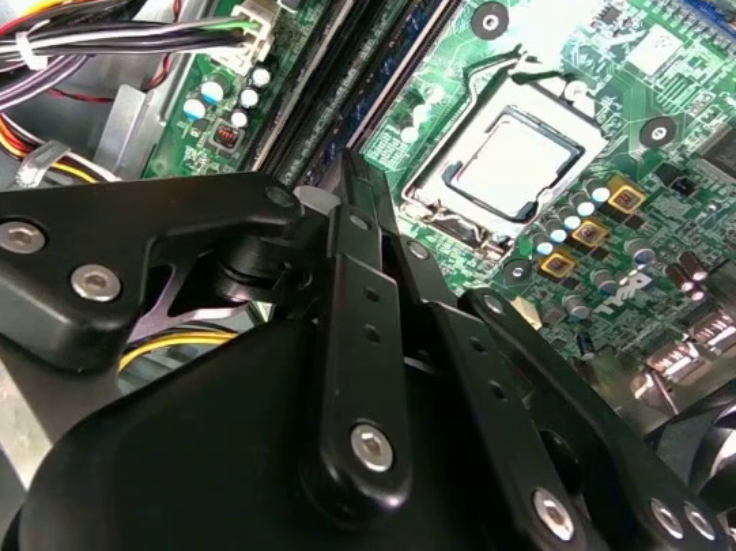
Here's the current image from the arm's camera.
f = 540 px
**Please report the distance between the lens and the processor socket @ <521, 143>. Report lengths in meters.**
About 0.192 meters

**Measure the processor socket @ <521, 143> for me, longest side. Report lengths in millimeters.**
About 71 millimeters

